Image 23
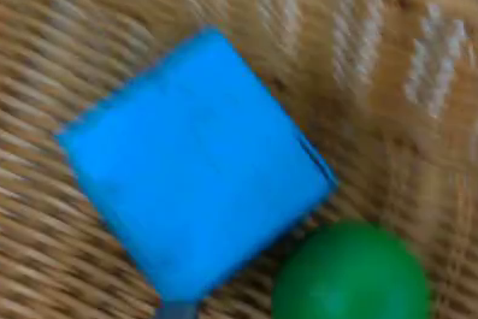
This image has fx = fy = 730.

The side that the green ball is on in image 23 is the right.
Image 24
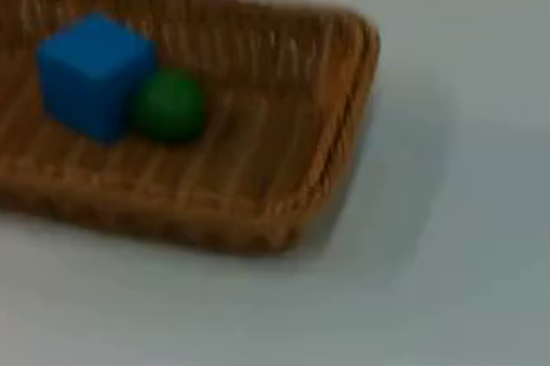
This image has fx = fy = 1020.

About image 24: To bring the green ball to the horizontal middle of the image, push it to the right.
